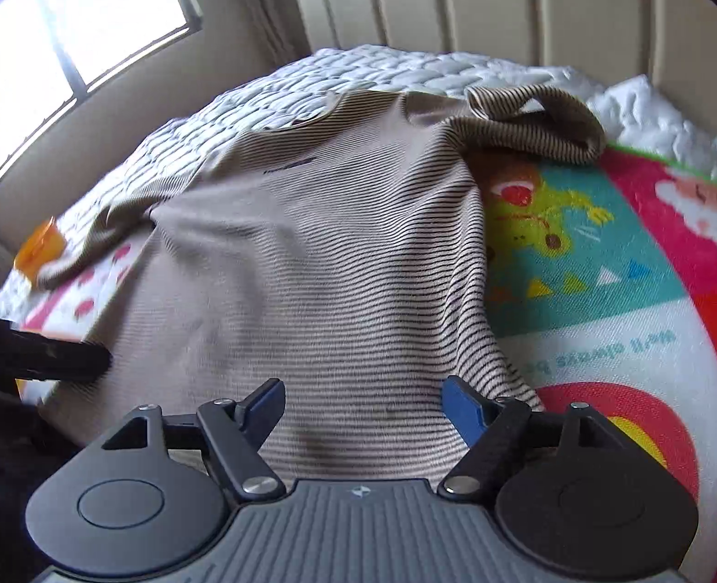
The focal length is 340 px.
Camera distance of point x=399, y=176, in centimetres? -> 24.7 cm
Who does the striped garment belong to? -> Can't tell from the photo.
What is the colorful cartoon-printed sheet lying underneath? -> A striped long-sleeved shirt
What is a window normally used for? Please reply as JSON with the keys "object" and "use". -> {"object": "window", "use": "letting in light and air"}
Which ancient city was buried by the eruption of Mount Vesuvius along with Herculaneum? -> Pompeii
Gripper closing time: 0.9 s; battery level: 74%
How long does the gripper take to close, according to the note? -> 0.9 s
